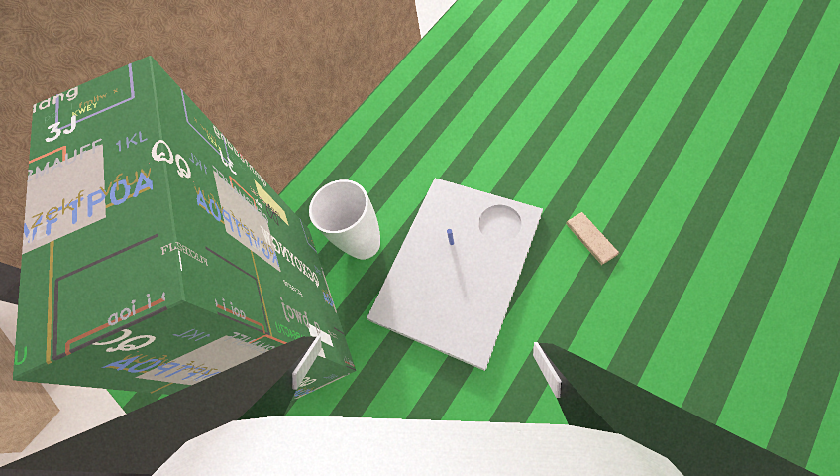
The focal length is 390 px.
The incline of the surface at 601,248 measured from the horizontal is 0 degrees.
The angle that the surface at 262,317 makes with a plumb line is 0 degrees.
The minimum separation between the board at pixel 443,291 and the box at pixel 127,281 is 2.8 cm.
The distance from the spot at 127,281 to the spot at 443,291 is 25.5 cm.
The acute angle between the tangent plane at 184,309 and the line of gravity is 0 degrees.
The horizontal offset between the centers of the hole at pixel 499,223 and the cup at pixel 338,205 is 14.3 cm.
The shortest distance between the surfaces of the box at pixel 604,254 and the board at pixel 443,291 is 2.5 cm.
